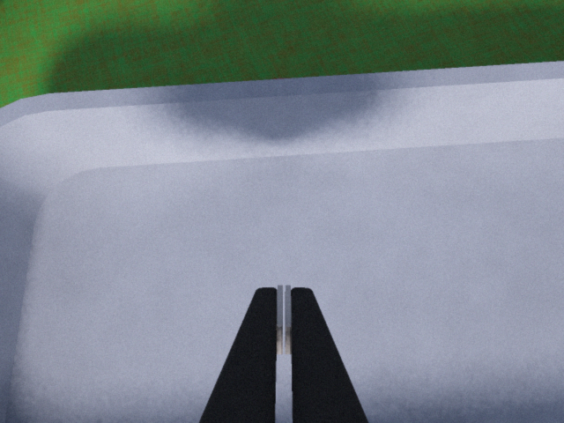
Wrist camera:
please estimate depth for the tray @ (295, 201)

19.6 cm

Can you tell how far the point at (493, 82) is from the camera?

16.2 cm

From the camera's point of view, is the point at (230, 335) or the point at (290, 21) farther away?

The point at (290, 21)

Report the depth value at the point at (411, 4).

24.2 cm

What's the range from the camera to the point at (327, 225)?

19.2 cm

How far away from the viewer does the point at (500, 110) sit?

18.0 cm

